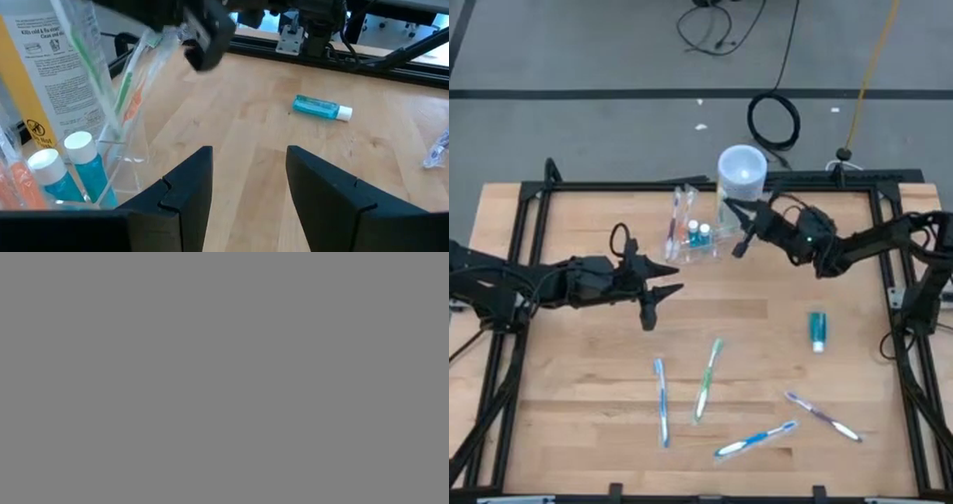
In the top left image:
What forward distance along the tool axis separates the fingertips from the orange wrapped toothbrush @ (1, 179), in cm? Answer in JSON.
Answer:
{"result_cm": 5.6}
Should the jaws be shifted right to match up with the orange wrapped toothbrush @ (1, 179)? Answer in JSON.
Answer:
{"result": false}
